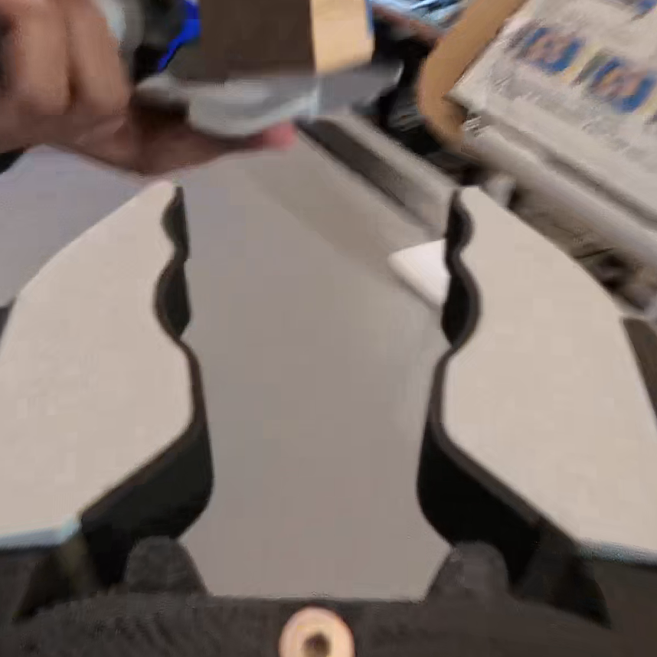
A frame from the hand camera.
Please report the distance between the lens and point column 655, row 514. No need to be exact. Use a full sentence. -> Point column 655, row 514 sits 7 centimeters from the camera.
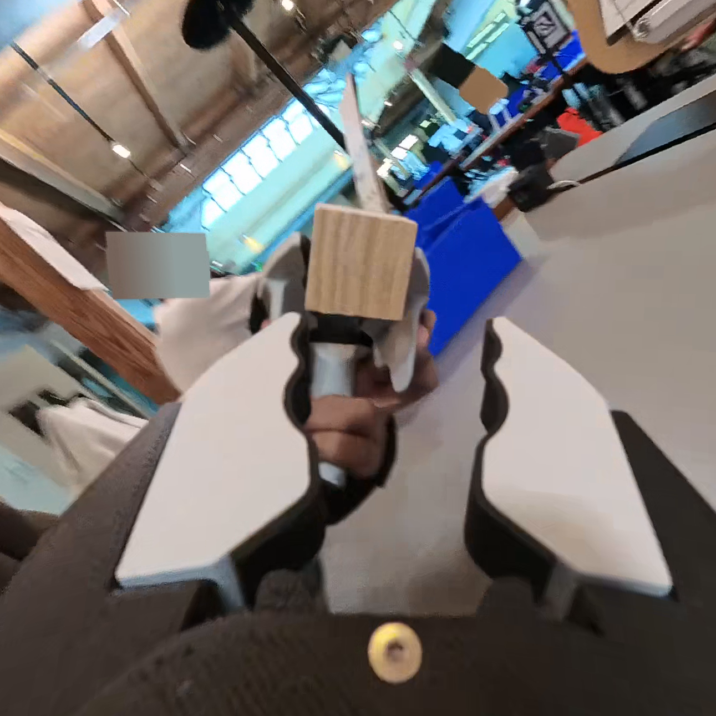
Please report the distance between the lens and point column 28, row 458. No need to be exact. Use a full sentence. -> Point column 28, row 458 sits 421 centimeters from the camera.
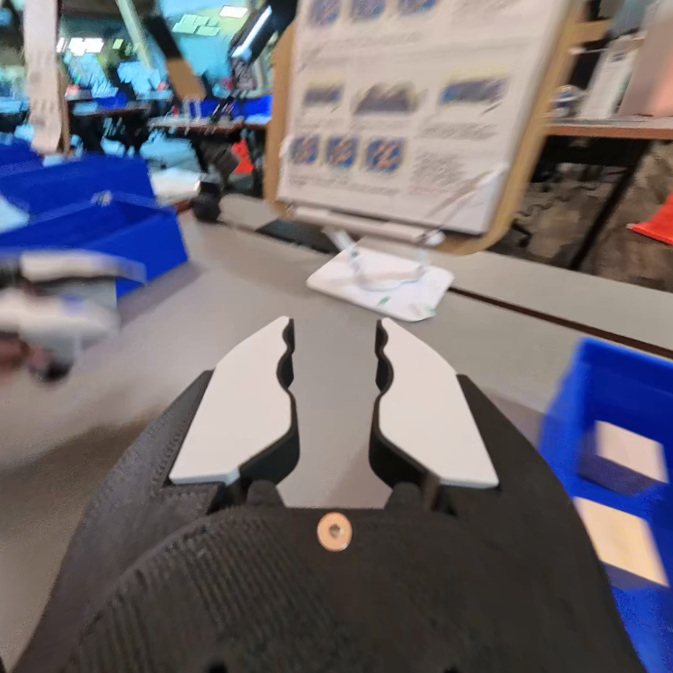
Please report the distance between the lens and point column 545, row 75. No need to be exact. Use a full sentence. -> Point column 545, row 75 sits 25 centimeters from the camera.
